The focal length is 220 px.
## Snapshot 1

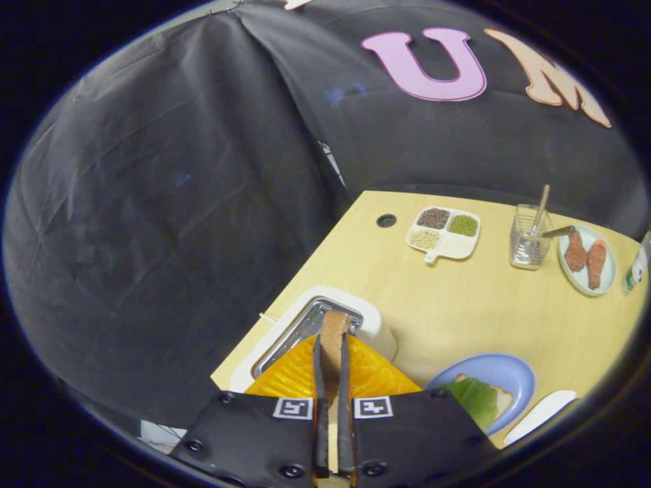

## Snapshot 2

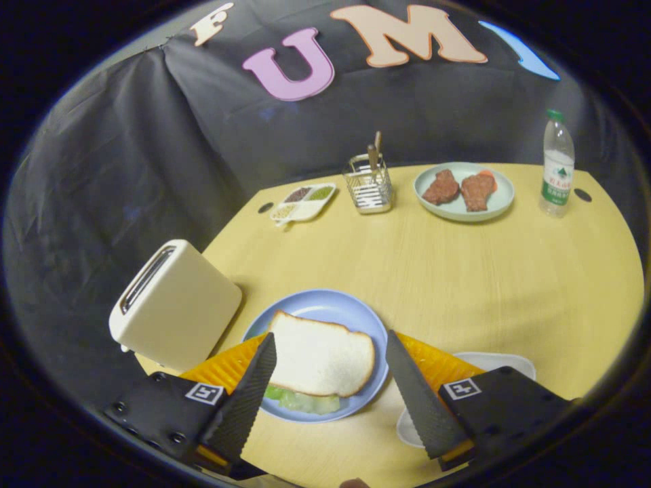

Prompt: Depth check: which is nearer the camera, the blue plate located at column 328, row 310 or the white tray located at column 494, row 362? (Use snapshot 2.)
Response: the white tray

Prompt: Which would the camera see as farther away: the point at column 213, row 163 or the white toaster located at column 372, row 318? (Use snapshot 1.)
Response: the point at column 213, row 163

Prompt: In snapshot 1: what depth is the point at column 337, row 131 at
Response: roughly 61.9cm

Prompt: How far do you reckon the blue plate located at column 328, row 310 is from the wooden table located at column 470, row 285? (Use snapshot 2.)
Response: roughly 20.0cm

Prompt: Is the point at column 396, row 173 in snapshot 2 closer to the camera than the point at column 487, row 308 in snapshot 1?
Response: no

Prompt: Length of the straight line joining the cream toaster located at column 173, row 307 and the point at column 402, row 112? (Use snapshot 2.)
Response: roughly 70.5cm

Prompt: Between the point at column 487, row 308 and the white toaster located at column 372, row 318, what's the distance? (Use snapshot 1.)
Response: roughly 24.9cm

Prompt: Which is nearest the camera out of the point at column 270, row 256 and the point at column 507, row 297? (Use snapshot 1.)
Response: the point at column 507, row 297

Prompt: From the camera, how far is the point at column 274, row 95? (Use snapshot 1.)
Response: roughly 54.7cm

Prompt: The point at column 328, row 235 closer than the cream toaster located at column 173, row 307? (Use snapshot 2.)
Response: no

